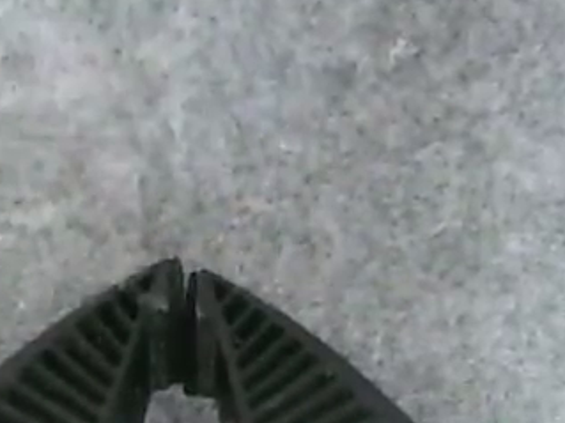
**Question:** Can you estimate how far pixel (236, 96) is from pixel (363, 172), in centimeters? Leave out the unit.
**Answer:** 2.4

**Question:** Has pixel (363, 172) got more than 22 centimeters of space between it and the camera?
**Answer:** no

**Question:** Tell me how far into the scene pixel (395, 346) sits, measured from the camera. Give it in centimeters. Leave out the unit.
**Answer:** 13.5

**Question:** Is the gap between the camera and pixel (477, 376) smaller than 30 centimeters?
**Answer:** yes

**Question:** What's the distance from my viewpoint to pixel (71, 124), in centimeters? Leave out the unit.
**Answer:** 11.6

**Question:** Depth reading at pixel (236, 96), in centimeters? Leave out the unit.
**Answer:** 12.2

